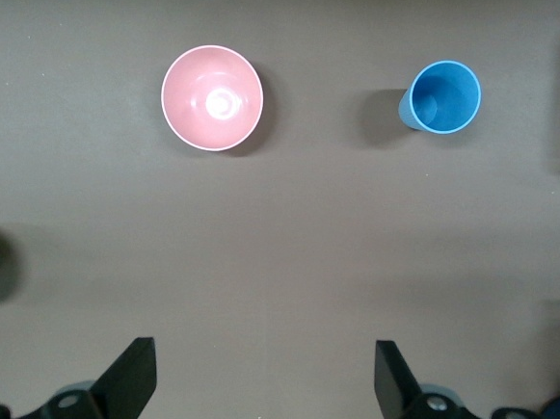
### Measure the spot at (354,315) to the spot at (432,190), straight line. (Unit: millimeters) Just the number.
225

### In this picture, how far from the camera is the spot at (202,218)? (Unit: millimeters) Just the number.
573

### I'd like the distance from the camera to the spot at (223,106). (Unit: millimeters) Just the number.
542

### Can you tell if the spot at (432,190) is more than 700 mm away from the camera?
No.

